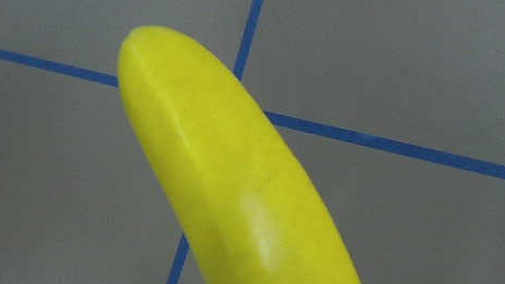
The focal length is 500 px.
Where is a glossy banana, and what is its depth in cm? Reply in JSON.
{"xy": [274, 261], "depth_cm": 13.3}
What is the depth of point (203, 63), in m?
0.17
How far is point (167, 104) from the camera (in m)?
0.16
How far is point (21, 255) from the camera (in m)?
0.47
